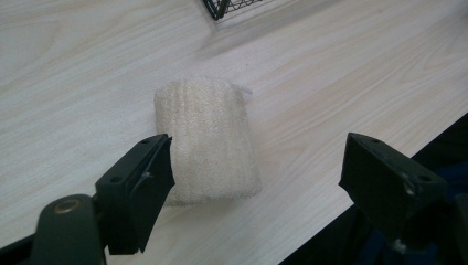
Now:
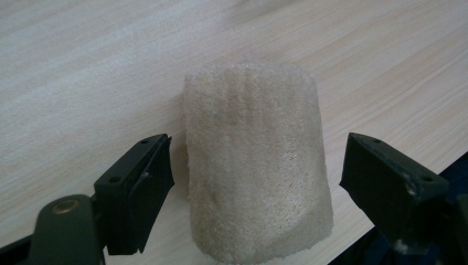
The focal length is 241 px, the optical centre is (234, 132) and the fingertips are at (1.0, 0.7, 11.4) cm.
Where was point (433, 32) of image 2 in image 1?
[360, 58]
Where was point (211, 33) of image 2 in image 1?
[180, 69]
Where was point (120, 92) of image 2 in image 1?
[115, 110]
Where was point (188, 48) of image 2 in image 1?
[164, 79]
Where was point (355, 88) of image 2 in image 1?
[298, 102]
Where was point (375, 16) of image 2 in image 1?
[307, 49]
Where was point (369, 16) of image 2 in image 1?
[301, 50]
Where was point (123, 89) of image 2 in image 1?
[117, 108]
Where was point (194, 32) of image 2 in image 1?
[168, 69]
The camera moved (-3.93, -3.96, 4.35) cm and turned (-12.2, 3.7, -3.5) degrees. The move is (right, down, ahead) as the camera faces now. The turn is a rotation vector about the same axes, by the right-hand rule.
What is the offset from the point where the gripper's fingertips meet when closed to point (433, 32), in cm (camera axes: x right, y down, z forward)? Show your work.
Match in image 1: (360, 58)
Lens distortion: small
Without the rotation = (360, 58) rotated by (12.2, -3.7, 3.5) degrees = (357, 9)
Shift in x = 357 - 433 = -76 px
Pixels from centre = 357 - 234 = 123 px
Depth = (focal length * move right - pixels from centre * move ahead) / shift = (241 * (-3.93) - 123 * 4.35) / (-76) = (-947.13 - 535.05) / (-76) = -1482.18 / (-76) = 19.5 cm
Right of the camera: about 16.3 cm
Down from the camera: about -8.2 cm
Offset = (right, down, depth) - fingertips = (16.3, -8.2, 19.5) - (1.0, 0.7, 11.4) = (15.3, -8.9, 8.1) cm
Between the fingers? no
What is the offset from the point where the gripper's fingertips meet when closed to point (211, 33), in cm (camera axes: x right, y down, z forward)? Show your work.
Match in image 1: (180, 69)
Lens distortion: small
Without the rotation = (180, 69) rotated by (12.2, -3.7, 3.5) degrees = (164, 4)
Shift in x = 164 - 211 = -47 px
Pixels from centre = 164 - 234 = -70 px
Depth = (focal length * move right - pixels from centre * move ahead) / shift = (241 * (-3.93) - (-70) * 4.35) / (-47) = (-947.13 - (-304.5)) / (-47) = -642.63 / (-47) = 13.7 cm
Right of the camera = (x - centre x) * depth / focal length = (211 - 234) * 13.7 / 241 = -1.3 cm
Down from the camera = (y - centre y) * depth / focal length = (33 - 132) * 13.7 / 241 = -5.6 cm
Offset = (right, down, depth) - fingertips = (-1.3, -5.6, 13.7) - (1.0, 0.7, 11.4) = (-2.3, -6.3, 2.3) cm
Between the fingers? no
